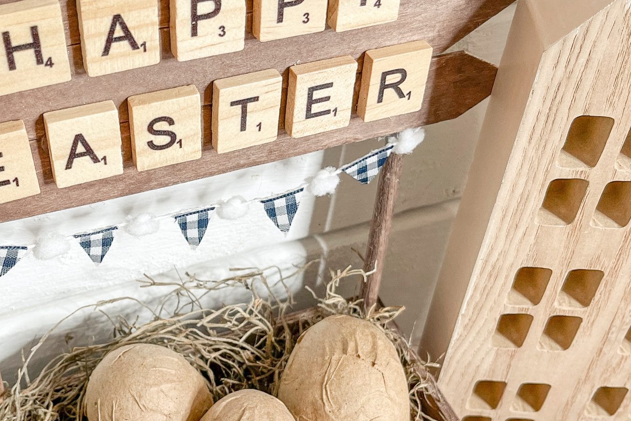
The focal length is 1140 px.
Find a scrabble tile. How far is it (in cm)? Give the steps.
Position in the image: (24, 45)
Edges: (13, 4), (36, 86)
Apparent size = sqrt((36 - 13)^2 + (86 - 4)^2) = 85 px
Real size ≈ 1.8 cm
Distance = focal length * real size / apparent size = 1140 * 1.8 / 85 = 24.1 cm
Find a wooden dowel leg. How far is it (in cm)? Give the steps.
Position in the image: (381, 228)
Edges: (368, 310), (394, 153)
Apparent size = sqrt((394 - 368)^2 + (310 - 153)^2) = 159 px
Real size ≈ 4.4 cm
Distance = focal length * real size / apparent size = 1140 * 4.4 / 159 = 31.5 cm
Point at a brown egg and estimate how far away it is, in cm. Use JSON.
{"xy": [347, 401], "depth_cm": 29.2}
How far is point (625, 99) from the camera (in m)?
0.266
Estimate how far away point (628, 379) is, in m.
0.328
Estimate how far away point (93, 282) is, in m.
0.324
